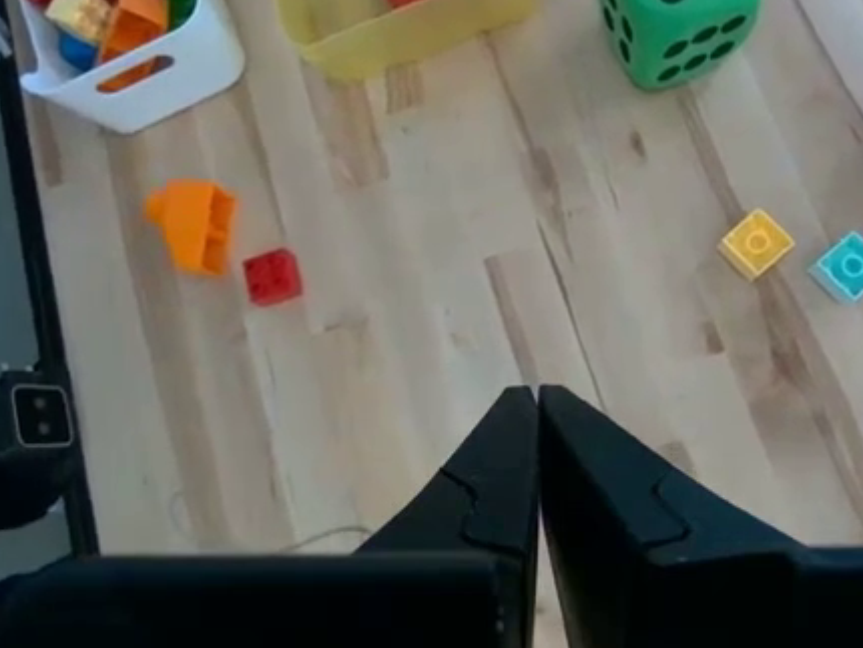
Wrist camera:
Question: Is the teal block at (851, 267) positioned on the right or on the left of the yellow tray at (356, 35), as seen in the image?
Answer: Right

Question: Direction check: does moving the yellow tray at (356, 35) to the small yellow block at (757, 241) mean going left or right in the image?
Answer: Right

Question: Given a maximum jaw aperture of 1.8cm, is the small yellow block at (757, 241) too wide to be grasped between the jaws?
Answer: Yes

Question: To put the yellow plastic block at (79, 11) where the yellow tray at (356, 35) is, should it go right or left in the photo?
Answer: Right

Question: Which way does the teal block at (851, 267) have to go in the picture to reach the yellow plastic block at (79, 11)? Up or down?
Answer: Up

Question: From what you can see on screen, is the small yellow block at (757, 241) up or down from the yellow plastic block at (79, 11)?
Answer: Down

